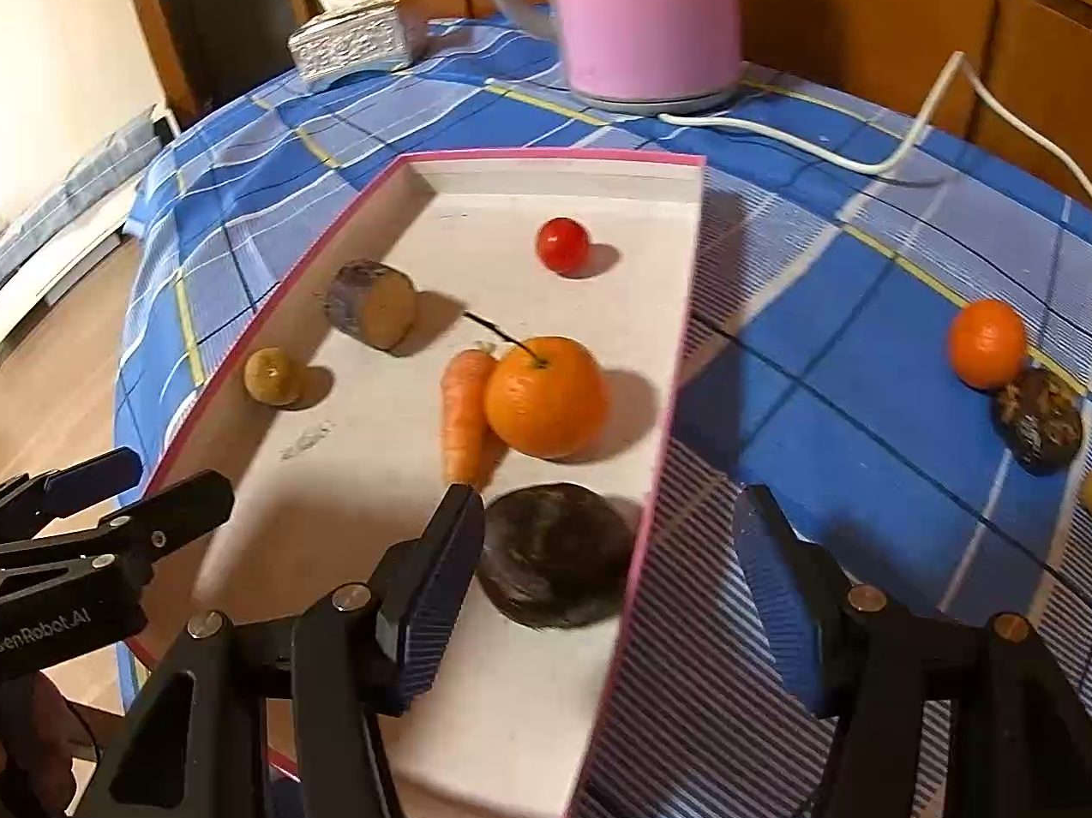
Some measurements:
Comparing the orange seen at (549,403) and the small yellow fruit seen at (273,379), the physically smaller object is the small yellow fruit.
From the camera's view, relative to the cherry tomato seen at (564,244), the small yellow fruit seen at (273,379) is on the left.
The small yellow fruit seen at (273,379) sits, compared with the orange seen at (549,403), to the left in the photo.
The cherry tomato seen at (564,244) is the target; the vertical direction the orange seen at (549,403) needs to travel in the image is up.
The way the small yellow fruit seen at (273,379) must go, vertically in the frame, to land at the cherry tomato seen at (564,244) is up.
